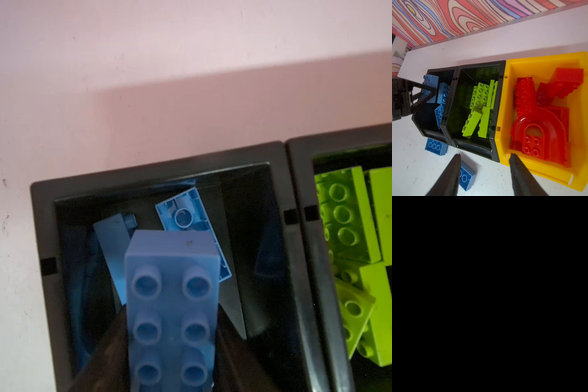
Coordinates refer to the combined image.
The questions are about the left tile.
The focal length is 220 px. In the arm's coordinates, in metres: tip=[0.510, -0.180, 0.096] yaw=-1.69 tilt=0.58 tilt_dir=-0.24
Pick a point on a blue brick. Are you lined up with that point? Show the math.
Blue brick: at (172, 268)
Where the gripper would land: (169, 319)
Offset right in the image ≈ 0.000 m
Offset up in the image ≈ 0.024 m
Image right, in the arm's axes = (cos(yaw), sin(yaw)) = (cos(-1.69), sin(-1.69)) = (-0.119, -0.993)
Image up, in the arm's axes = (-sin(yaw), cos(yaw)) = (0.993, -0.119)
Move = offset right * image right + offset up * image up = 0.000 * (-0.119, -0.993) + 0.024 * (0.993, -0.119) = (0.024, -0.003) m
New position = tip + move = (0.510, -0.180) + (0.024, -0.003) = (0.534, -0.183) m
Length of the move = sqrt(0.024^2 + (-0.003)^2) = 0.024 m
Lined up (within 0.02 m)? 0.024 >= 0.02, so no
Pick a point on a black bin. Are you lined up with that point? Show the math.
Black bin: at (45, 230)
Where the gripper would land: (169, 319)
Offset right in the image ≈ -0.054 m
Offset up in the image ≈ 0.035 m
Image right, in the arm's axes = (cos(yaw), sin(yaw)) = (cos(-1.69), sin(-1.69)) = (-0.119, -0.993)
Image up, in the arm's axes = (-sin(yaw), cos(yaw)) = (0.993, -0.119)
Move = offset right * image right + offset up * image up = -0.054 * (-0.119, -0.993) + 0.035 * (0.993, -0.119) = (0.041, 0.049) m
New position = tip + move = (0.510, -0.180) + (0.041, 0.049) = (0.551, -0.131) m
Length of the move = sqrt(0.041^2 + 0.049^2) = 0.064 m
Lined up (within 0.02 m)? 0.064 >= 0.02, so no
